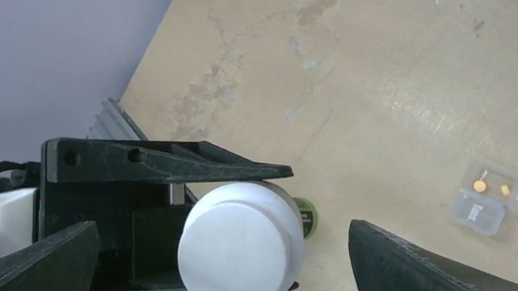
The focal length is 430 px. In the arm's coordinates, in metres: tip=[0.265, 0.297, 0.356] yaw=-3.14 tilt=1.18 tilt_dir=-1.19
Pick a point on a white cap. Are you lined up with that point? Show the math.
White cap: pixel (241, 248)
Where the gripper would land if lowered straight down: (232, 219)
Error right in the image ≈ 0.001 m
Error up in the image ≈ -0.010 m
Image right, in the arm's axes = (cos(yaw), sin(yaw)) = (cos(-3.14), sin(-3.14)) = (-1.000, -0.002)
Image up, in the arm's axes = (-sin(yaw), cos(yaw)) = (0.002, -1.000)
Move = error right × image right + error up × image up = 0.001 × (-1.000, -0.002) + (-0.010) × (0.002, -1.000) = (-0.001, 0.010) m
Target = tip + move = (0.265, 0.297) + (-0.001, 0.010) = (0.264, 0.307) m
Length of the move = √((-0.001)² + 0.010²) = 0.010 m
Lined up (within 0.02 m)? 0.010 < 0.02, so yes
